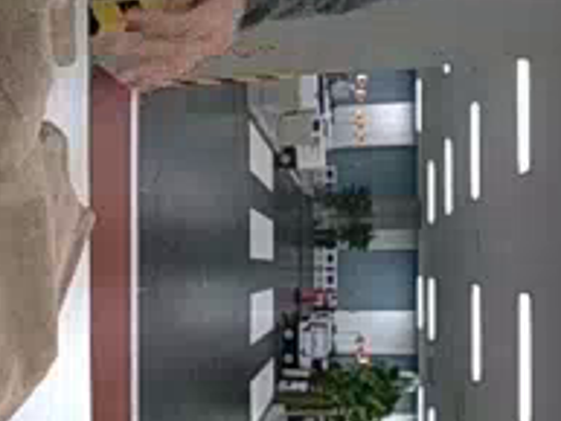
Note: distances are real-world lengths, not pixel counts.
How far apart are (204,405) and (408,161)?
4.687 m

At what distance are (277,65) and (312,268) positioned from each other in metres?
5.532

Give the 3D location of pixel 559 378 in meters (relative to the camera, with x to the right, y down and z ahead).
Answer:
(2.224, 1.370, 5.257)

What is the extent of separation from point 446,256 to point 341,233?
1.293 meters

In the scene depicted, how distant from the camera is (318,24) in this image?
237.2 centimetres

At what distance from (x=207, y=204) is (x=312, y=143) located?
320.2cm

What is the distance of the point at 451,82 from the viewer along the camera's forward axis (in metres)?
7.898

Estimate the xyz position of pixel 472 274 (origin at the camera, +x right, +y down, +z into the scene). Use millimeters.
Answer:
(2291, 795, 7926)

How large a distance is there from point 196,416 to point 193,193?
5.054ft

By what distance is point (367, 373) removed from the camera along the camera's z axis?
7887mm

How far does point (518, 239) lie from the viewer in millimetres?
6521

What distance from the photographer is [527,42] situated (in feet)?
8.650

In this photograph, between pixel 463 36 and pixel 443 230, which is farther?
pixel 443 230

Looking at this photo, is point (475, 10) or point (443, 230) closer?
point (475, 10)

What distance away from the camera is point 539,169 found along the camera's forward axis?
5953 mm

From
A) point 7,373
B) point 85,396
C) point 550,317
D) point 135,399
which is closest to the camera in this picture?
point 7,373

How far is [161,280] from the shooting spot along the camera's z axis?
3.570 meters

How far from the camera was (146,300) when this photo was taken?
3.322 metres

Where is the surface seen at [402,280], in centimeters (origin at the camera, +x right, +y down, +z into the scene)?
(149.8, 89.1, 810.0)

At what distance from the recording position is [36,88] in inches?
15.65

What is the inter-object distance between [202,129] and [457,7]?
2.609 m

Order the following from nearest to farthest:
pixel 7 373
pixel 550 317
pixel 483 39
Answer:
pixel 7 373, pixel 483 39, pixel 550 317

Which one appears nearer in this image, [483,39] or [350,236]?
[483,39]
